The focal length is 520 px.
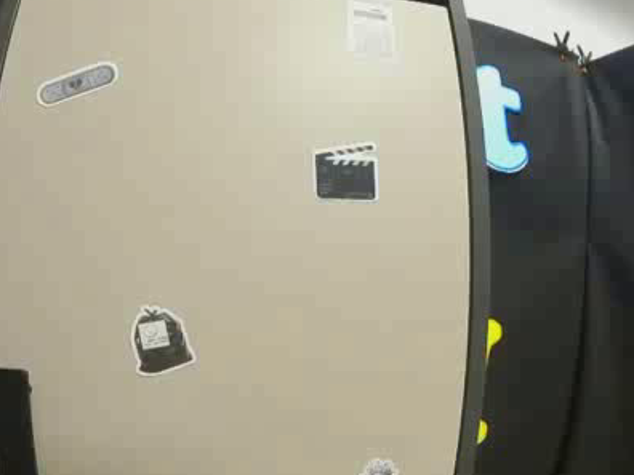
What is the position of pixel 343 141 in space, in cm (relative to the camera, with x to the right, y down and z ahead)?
(2.1, -8.5, 39.6)

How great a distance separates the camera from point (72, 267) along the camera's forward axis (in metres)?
0.348

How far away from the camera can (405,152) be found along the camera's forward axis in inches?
15.92

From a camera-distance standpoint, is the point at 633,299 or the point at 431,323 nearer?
the point at 431,323

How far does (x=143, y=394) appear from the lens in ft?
1.126

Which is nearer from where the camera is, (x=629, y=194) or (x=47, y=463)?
(x=47, y=463)

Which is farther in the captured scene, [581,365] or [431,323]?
[581,365]

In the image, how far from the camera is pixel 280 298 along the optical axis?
37.1cm

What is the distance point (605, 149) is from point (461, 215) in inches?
33.12

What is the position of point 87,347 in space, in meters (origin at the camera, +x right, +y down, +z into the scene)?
(-0.163, 0.089, 0.341)

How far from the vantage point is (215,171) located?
14.78 inches

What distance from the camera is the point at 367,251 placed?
0.388 metres

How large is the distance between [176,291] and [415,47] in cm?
30.3

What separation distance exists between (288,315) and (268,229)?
0.239 ft

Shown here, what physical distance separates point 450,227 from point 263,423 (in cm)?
22.2

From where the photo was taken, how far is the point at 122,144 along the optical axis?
36.6 cm

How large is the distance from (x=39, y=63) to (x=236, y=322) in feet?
0.942

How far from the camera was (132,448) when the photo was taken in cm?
33.5

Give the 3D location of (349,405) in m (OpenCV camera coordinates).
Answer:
(0.026, 0.141, 0.369)

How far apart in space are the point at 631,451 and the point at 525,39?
1.044 meters

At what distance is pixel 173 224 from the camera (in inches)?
14.37
